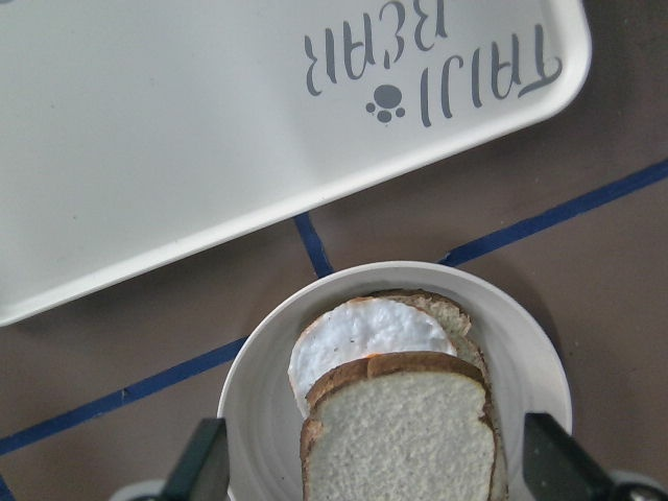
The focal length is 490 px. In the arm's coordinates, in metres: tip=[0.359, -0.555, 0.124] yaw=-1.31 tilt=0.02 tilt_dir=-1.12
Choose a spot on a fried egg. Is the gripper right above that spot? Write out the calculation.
Fried egg: at (354, 334)
Spot straight below the gripper: (355, 338)
Error right in the picture ≈ 0.000 m
Error up in the picture ≈ 0.002 m
Picture right, in the arm's axes = (cos(yaw), sin(yaw)) = (cos(-1.31), sin(-1.31)) = (0.258, -0.966)
Picture up, in the arm's axes = (-sin(yaw), cos(yaw)) = (0.966, 0.258)
Move = error right · picture right + error up · picture up = 0.000 · (0.258, -0.966) + 0.002 · (0.966, 0.258) = (0.002, 0.001) m
New position = tip + move = (0.359, -0.555) + (0.002, 0.001) = (0.361, -0.554) m
Distance to move = √(0.002² + 0.001²) = 0.002 m
Lined up (within 0.02 m)? 0.002 < 0.02, so yes
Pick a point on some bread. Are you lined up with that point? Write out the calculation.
Bread: at (402, 433)
Spot straight below the gripper: (355, 338)
Error right in the picture ≈ 0.022 m
Error up in the picture ≈ -0.046 m
Picture right, in the arm's axes = (cos(yaw), sin(yaw)) = (cos(-1.31), sin(-1.31)) = (0.258, -0.966)
Picture up, in the arm's axes = (-sin(yaw), cos(yaw)) = (0.966, 0.258)
Move = error right · picture right + error up · picture up = 0.022 · (0.258, -0.966) + (-0.046) · (0.966, 0.258) = (-0.039, -0.033) m
New position = tip + move = (0.359, -0.555) + (-0.039, -0.033) = (0.320, -0.588) m
Distance to move = √((-0.039)² + (-0.033)²) = 0.051 m
Lined up (within 0.02 m)? 0.051 ≥ 0.02, so no
